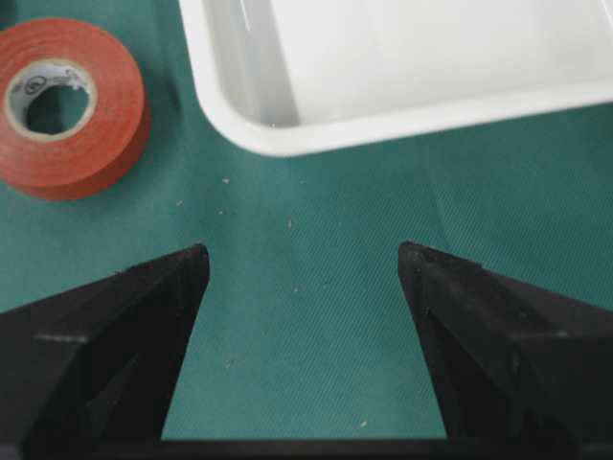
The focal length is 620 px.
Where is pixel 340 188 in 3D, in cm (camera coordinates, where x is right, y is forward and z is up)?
(1.7, 27.2, 2.2)

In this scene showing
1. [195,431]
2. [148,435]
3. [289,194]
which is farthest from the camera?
[289,194]

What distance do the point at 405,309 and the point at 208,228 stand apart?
9.0cm

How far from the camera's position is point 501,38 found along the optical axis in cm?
29.5

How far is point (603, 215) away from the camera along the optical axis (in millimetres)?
279

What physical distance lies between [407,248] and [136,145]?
0.148m

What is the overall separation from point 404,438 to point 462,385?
0.135 metres

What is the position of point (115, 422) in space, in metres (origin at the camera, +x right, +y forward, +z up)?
(-0.035, 0.117, -0.034)

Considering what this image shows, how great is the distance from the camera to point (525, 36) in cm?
29.7

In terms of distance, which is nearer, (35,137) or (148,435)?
(148,435)

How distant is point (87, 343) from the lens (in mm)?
89

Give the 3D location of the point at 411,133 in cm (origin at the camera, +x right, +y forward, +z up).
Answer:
(4.2, 23.9, 4.0)

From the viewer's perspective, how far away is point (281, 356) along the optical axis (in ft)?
0.826

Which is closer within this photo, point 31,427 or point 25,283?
point 31,427

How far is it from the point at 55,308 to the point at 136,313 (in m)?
0.013

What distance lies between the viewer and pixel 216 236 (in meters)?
0.262

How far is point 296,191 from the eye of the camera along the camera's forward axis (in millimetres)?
270

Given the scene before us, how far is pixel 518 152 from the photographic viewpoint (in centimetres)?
28.4

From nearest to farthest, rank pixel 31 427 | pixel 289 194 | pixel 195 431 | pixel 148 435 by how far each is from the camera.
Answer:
pixel 31 427 < pixel 148 435 < pixel 195 431 < pixel 289 194

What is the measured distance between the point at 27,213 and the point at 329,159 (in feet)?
0.426

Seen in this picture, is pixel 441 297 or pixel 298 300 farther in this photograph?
pixel 298 300

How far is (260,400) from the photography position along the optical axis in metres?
0.247

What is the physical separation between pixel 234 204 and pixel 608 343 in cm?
19.7
